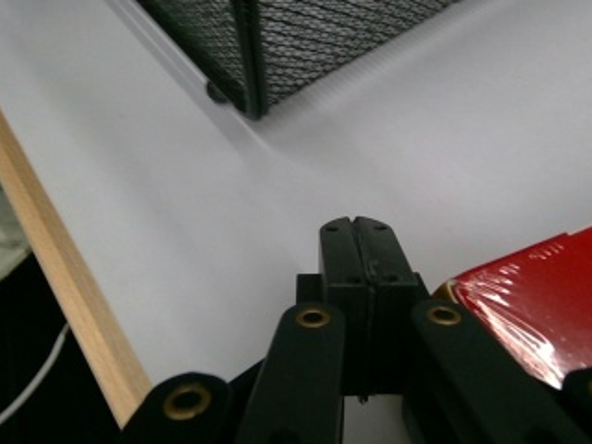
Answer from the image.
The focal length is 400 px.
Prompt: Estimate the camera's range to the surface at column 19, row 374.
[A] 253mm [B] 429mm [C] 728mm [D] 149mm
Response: D

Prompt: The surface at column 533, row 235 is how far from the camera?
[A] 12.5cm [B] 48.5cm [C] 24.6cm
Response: A

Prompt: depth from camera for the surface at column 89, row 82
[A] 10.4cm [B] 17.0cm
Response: B

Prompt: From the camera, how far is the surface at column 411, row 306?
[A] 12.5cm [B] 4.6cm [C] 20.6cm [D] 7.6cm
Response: D

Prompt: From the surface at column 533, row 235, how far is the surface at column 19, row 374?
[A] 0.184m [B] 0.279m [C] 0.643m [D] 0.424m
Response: A

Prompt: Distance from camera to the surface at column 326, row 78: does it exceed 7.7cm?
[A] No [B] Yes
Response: B

